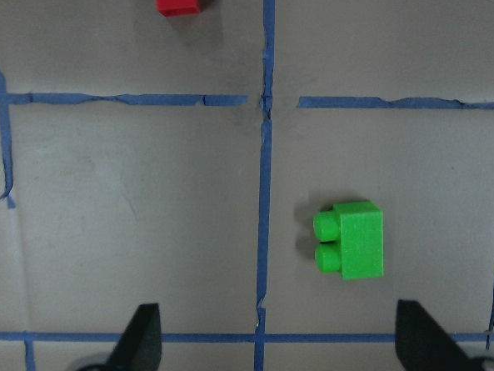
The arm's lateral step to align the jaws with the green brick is 3.4 inches to the right.
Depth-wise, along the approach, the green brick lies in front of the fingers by 7.1 inches.
